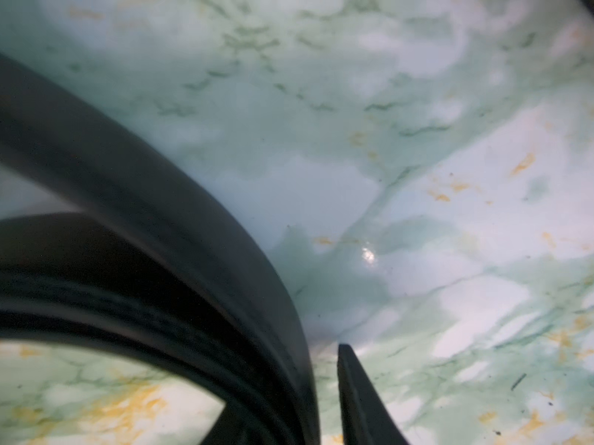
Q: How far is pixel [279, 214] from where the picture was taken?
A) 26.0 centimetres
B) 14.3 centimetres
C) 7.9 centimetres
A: C) 7.9 centimetres
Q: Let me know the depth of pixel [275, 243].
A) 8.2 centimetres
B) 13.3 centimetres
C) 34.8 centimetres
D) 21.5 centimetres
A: A) 8.2 centimetres
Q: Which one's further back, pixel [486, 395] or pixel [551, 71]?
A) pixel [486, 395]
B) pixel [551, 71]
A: A) pixel [486, 395]
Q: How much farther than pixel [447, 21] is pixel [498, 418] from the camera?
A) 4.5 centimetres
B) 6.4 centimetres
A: B) 6.4 centimetres
